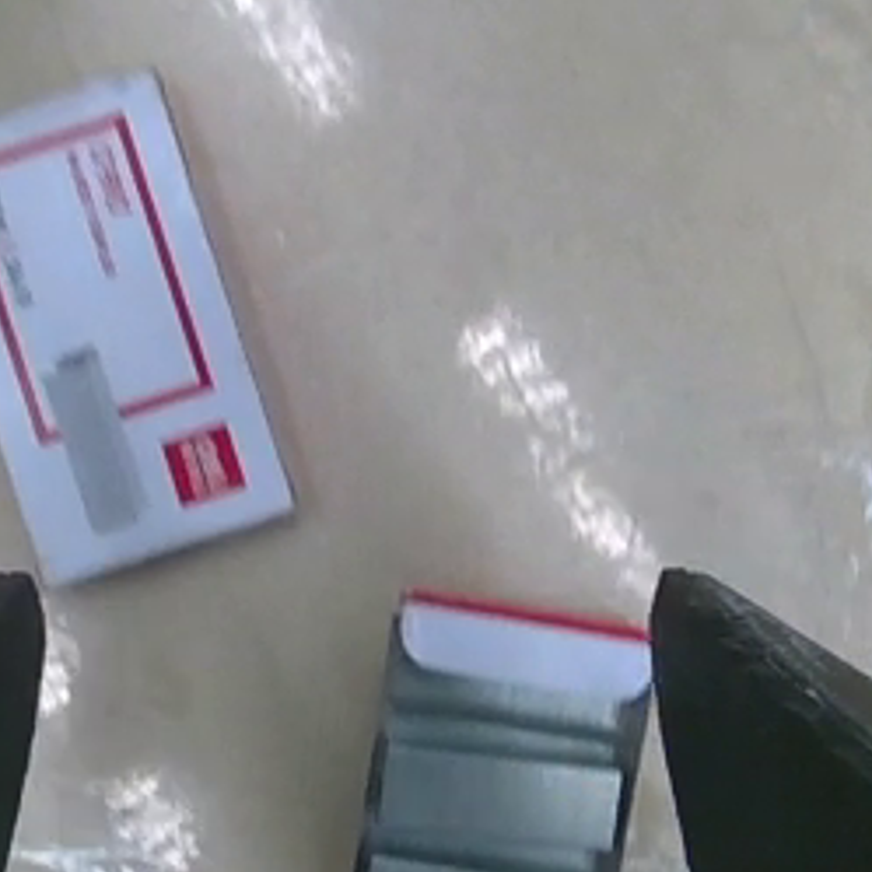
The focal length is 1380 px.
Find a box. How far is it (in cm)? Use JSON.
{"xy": [61, 204], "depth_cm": 20.1}
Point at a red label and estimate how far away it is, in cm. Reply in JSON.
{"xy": [208, 471], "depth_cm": 20.2}
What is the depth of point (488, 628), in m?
0.205
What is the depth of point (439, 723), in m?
0.204
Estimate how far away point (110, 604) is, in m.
0.212
